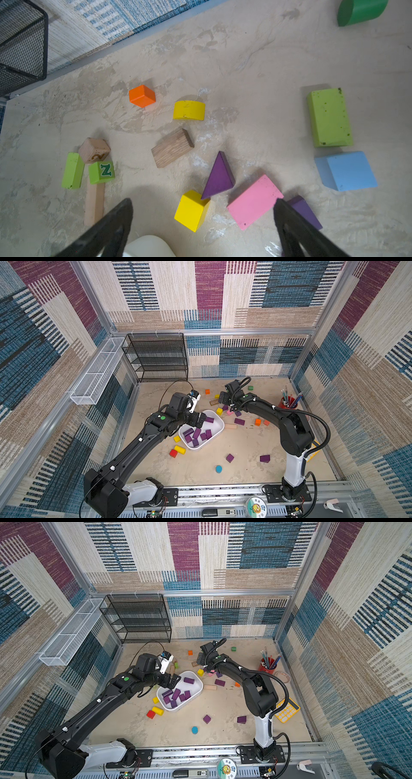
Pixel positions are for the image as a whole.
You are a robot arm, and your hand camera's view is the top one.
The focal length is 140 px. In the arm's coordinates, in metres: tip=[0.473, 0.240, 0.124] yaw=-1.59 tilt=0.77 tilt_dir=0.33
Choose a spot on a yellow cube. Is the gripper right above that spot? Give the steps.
Yellow cube: pixel (192, 209)
Going straight down, the gripper lands at: (226, 191)
Gap right in the image ≈ -0.042 m
Gap up in the image ≈ -0.021 m
Image right, in the arm's axes = (cos(yaw), sin(yaw)) = (cos(-1.59), sin(-1.59)) = (-0.019, -1.000)
Image up, in the arm's axes = (-sin(yaw), cos(yaw)) = (1.000, -0.019)
Move = gap right × image right + gap up × image up = -0.042 × (-0.019, -1.000) + (-0.021) × (1.000, -0.019) = (-0.020, 0.042) m
Goal = tip + move = (0.473, 0.240) + (-0.020, 0.042) = (0.453, 0.282) m
Length of the move = √((-0.020)² + 0.042²) = 0.047 m
Lined up (within 0.02 m)? 0.047 ≥ 0.02, so no
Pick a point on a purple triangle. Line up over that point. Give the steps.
Purple triangle: pixel (219, 176)
Going straight down, the gripper lands at: (226, 191)
Gap right in the image ≈ -0.007 m
Gap up in the image ≈ 0.017 m
Image right, in the arm's axes = (cos(yaw), sin(yaw)) = (cos(-1.59), sin(-1.59)) = (-0.019, -1.000)
Image up, in the arm's axes = (-sin(yaw), cos(yaw)) = (1.000, -0.019)
Move = gap right × image right + gap up × image up = -0.007 × (-0.019, -1.000) + 0.017 × (1.000, -0.019) = (0.017, 0.007) m
Goal = tip + move = (0.473, 0.240) + (0.017, 0.007) = (0.490, 0.247) m
Length of the move = √(0.017² + 0.007²) = 0.018 m
Lined up before moving (within 0.02 m)? 0.018 < 0.02, so yes
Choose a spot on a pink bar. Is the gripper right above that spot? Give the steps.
Pink bar: pixel (253, 201)
Going straight down, the gripper lands at: (226, 191)
Gap right in the image ≈ 0.029 m
Gap up in the image ≈ -0.009 m
Image right, in the arm's axes = (cos(yaw), sin(yaw)) = (cos(-1.59), sin(-1.59)) = (-0.019, -1.000)
Image up, in the arm's axes = (-sin(yaw), cos(yaw)) = (1.000, -0.019)
Move = gap right × image right + gap up × image up = 0.029 × (-0.019, -1.000) + (-0.009) × (1.000, -0.019) = (-0.010, -0.029) m
Goal = tip + move = (0.473, 0.240) + (-0.010, -0.029) = (0.463, 0.211) m
Length of the move = √((-0.010)² + (-0.029)²) = 0.031 m
Lined up (within 0.02 m)? 0.031 ≥ 0.02, so no
